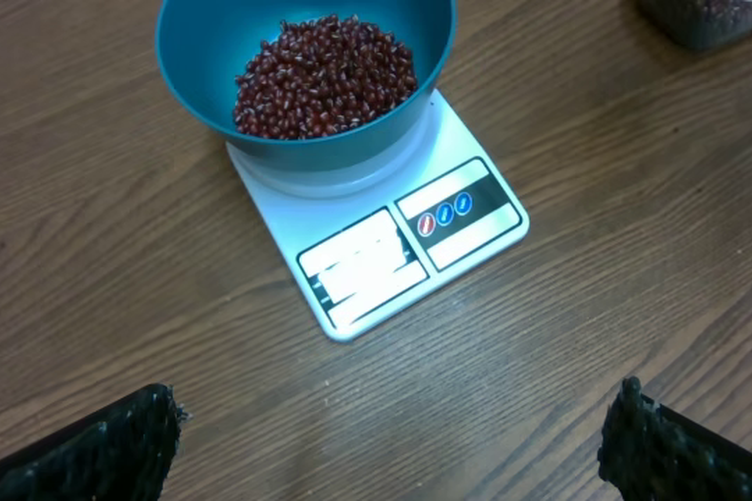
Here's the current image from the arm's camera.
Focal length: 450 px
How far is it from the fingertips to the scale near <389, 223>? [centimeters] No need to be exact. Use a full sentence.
The scale near <389, 223> lies roughly 21 centimeters from the fingertips.
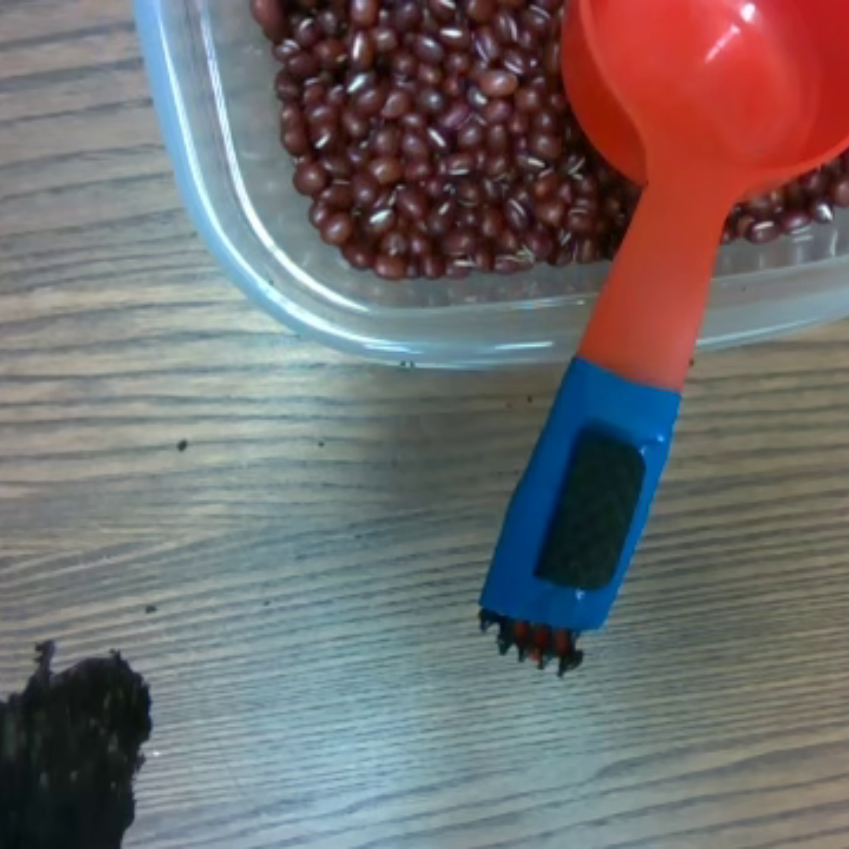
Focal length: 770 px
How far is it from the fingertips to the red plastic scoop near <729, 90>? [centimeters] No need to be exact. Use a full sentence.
The red plastic scoop near <729, 90> lies roughly 11 centimeters from the fingertips.
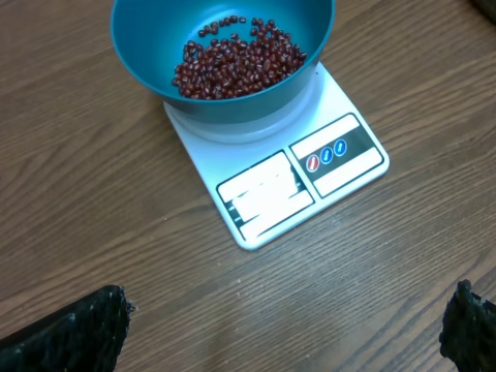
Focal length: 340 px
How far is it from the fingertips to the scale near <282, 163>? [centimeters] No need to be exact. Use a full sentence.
The scale near <282, 163> lies roughly 21 centimeters from the fingertips.
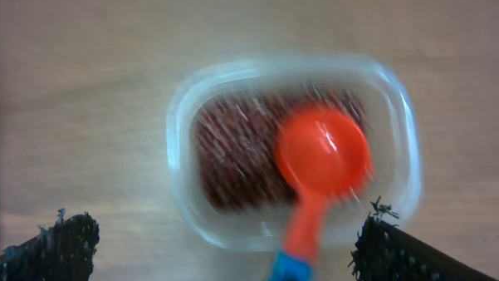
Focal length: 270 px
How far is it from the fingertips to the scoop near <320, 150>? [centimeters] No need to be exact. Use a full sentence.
The scoop near <320, 150> lies roughly 11 centimeters from the fingertips.
